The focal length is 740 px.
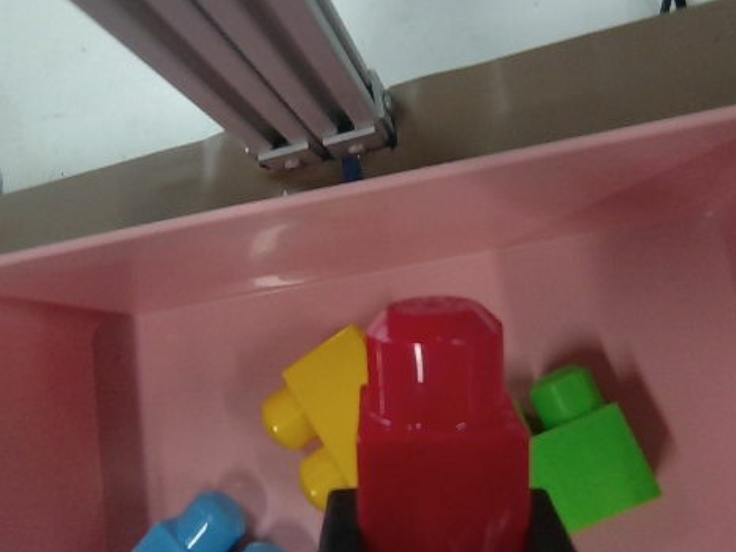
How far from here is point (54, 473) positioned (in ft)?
1.087

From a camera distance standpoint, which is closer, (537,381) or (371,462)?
(371,462)

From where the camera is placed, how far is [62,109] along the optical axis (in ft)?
1.628

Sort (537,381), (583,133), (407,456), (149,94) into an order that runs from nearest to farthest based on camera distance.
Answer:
(407,456) < (537,381) < (583,133) < (149,94)

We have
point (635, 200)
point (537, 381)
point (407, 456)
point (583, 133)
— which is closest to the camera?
point (407, 456)

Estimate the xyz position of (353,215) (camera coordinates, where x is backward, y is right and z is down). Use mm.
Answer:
(-266, -5, -22)

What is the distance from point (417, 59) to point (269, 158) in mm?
147

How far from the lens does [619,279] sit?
318mm

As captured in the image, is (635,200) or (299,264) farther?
(299,264)

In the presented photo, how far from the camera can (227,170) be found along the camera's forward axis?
371mm

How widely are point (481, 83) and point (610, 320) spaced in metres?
0.126

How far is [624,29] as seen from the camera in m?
0.336

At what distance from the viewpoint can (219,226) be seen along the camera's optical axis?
0.261 m

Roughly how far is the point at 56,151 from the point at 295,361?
0.842ft

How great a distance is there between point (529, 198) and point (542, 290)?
2.64 inches

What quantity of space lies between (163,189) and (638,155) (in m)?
0.238

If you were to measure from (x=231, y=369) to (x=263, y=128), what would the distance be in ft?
0.377

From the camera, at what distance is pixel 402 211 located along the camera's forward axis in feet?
0.881

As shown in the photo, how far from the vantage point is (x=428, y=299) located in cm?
14.9

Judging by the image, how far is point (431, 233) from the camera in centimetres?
29.8

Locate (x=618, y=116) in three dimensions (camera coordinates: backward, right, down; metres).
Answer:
(-0.331, 0.113, -0.073)

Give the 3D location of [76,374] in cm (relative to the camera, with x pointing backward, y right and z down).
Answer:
(-35.8, -14.0, 4.7)

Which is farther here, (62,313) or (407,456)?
(62,313)
